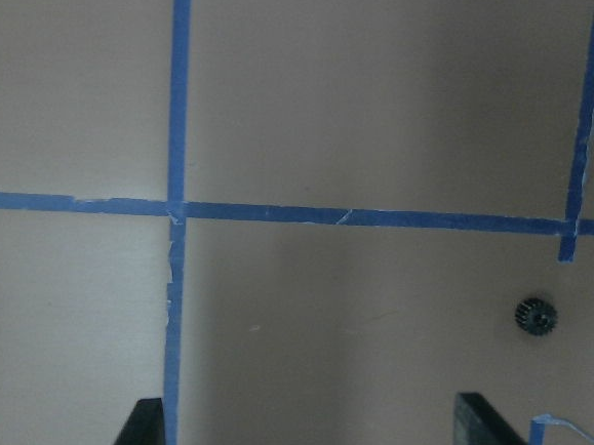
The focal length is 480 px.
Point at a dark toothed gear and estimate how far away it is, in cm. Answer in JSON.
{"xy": [536, 316], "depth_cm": 29.7}
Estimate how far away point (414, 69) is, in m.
0.280
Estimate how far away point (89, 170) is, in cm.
29.0
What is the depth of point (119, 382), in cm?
31.0
